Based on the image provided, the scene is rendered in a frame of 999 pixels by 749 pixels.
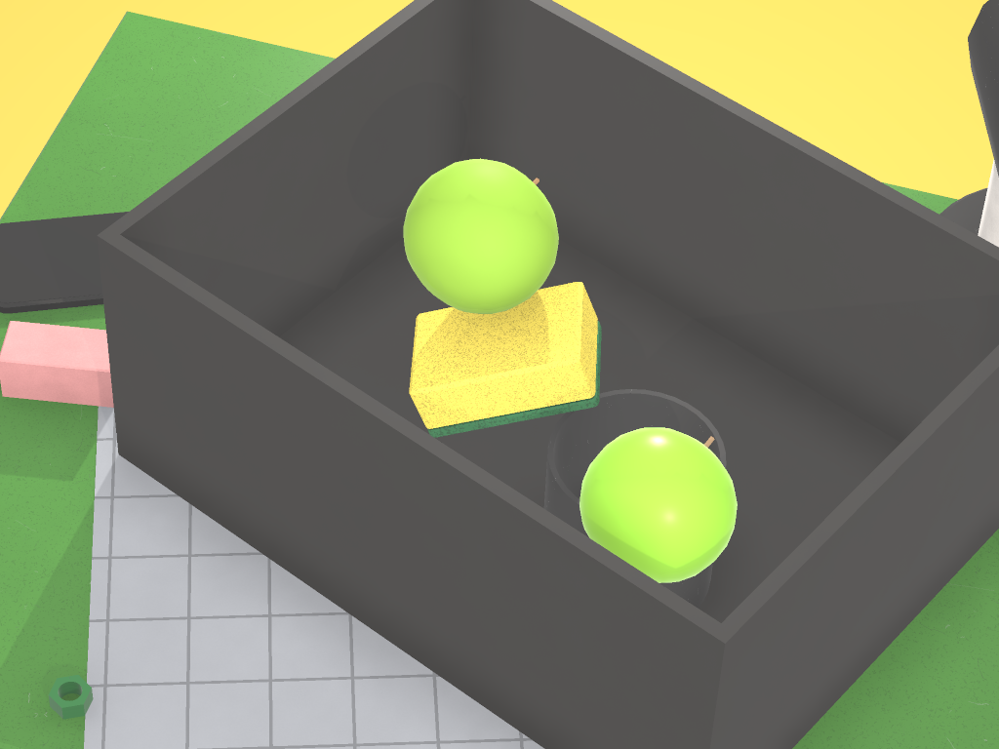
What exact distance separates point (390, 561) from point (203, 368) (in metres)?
0.139

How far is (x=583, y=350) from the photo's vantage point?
4.936 ft

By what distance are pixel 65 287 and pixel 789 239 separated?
0.422 meters

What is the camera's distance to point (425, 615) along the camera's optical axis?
4.897ft

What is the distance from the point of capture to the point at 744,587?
156.2 cm

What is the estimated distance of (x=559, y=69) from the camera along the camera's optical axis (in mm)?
1647

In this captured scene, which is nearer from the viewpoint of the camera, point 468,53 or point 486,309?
point 486,309

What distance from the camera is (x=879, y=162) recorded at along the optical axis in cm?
274.3

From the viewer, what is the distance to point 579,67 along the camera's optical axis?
163.4cm

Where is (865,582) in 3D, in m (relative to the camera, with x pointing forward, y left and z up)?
(1.452, -0.182, -0.104)

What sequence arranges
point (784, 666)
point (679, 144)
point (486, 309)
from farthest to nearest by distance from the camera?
point (679, 144), point (486, 309), point (784, 666)

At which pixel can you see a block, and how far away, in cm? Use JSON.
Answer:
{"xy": [56, 364], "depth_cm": 161.9}

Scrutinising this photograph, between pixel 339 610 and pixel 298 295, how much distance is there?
212 millimetres

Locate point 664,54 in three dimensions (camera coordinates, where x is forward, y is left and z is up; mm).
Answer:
(2838, -161, 312)

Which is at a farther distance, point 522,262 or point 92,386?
point 92,386

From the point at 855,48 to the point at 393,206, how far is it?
4.057 ft

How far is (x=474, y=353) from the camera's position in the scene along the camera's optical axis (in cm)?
151.9

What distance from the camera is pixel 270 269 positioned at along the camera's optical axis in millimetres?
1631
